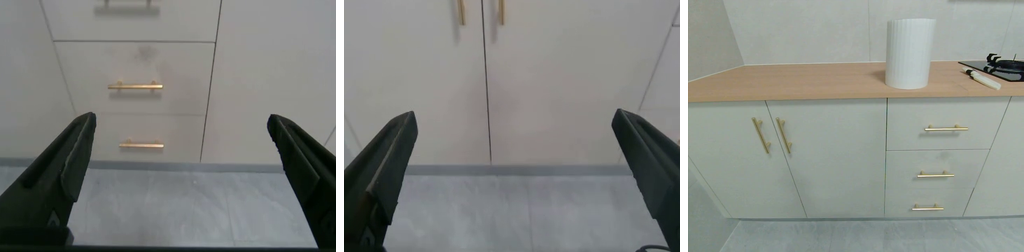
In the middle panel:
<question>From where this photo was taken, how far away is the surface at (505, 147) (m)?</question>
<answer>The surface at (505, 147) sits about 0.838m away.</answer>
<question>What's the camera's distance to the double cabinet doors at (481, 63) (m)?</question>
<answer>0.640m or so.</answer>
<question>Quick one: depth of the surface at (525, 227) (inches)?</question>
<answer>33.1in.</answer>
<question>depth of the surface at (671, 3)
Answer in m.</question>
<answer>It's 0.568m away.</answer>
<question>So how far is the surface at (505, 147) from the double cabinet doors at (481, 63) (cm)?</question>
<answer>Estimated: 30.2cm.</answer>
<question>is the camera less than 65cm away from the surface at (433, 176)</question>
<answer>no</answer>
